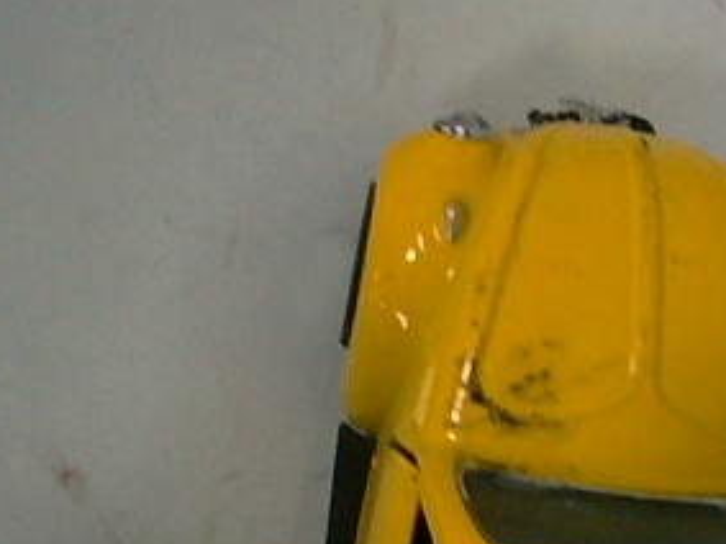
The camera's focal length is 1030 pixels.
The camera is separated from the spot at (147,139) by 11.1 cm.
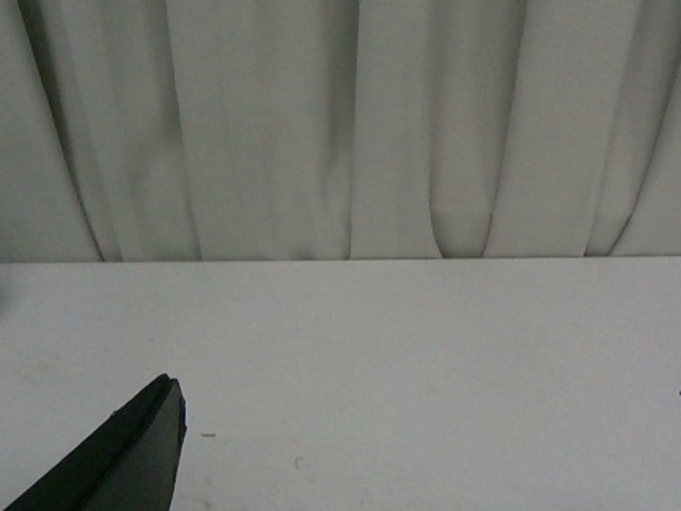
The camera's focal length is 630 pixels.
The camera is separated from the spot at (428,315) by 54.9 cm.
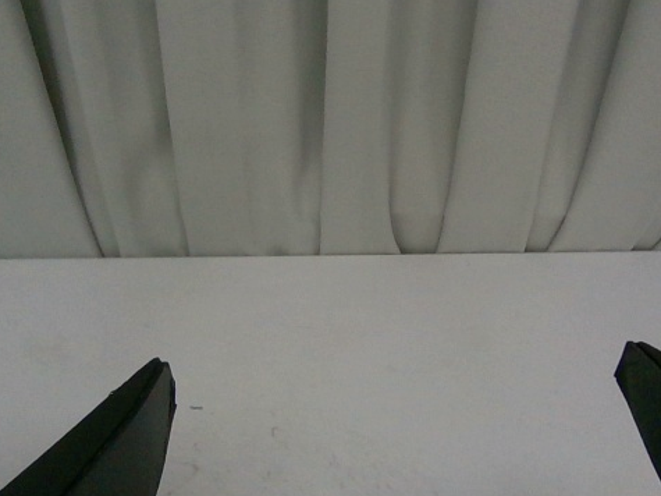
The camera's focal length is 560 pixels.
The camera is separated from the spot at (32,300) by 56.3 cm.
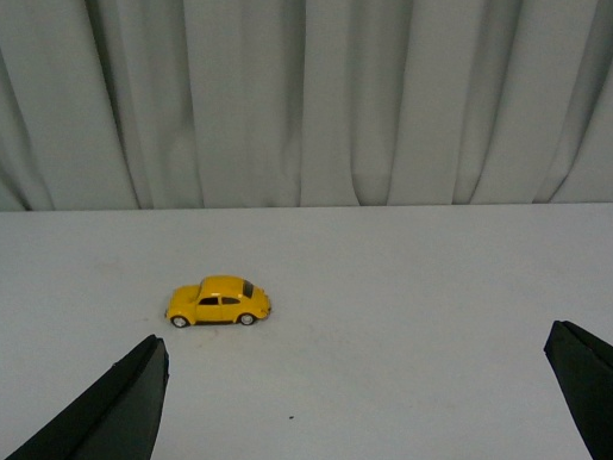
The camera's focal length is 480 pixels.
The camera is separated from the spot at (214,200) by 64.4 cm.
